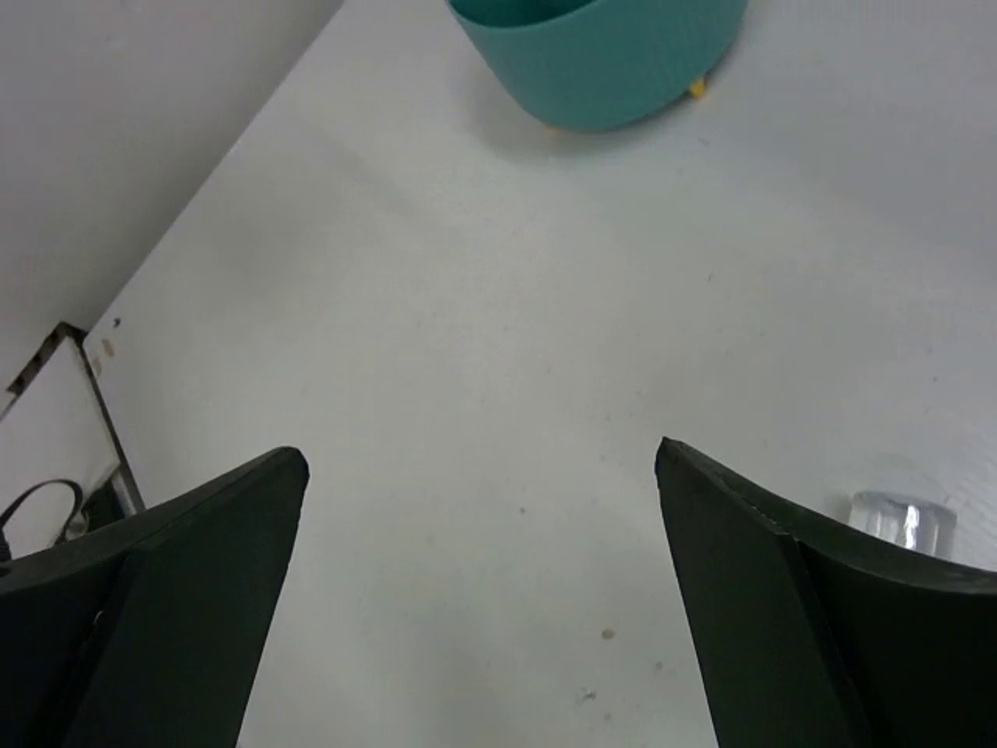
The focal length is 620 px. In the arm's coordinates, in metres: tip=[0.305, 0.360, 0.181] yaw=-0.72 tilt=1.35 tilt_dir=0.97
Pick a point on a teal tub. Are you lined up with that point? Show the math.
Teal tub: at (589, 66)
Where the gripper would land if it went straight down: (654, 552)
Error right in the image ~ 0.015 m, ignoring height (the point only appears left of the landing spot because of the viewpoint)
Error up in the image ~ 0.214 m
Image right, in the arm's axes = (cos(yaw), sin(yaw)) = (cos(-0.72), sin(-0.72)) = (0.752, -0.659)
Image up, in the arm's axes = (-sin(yaw), cos(yaw)) = (0.659, 0.752)
Move = error right * image right + error up * image up = 0.015 * (0.752, -0.659) + 0.214 * (0.659, 0.752) = (0.152, 0.151) m
Target = tip + move = (0.305, 0.360) + (0.152, 0.151) = (0.457, 0.511) m
Distance to move = sqrt(0.152**2 + 0.151**2) = 0.214 m
Lined up (within 0.02 m)? 0.214 >= 0.02, so no
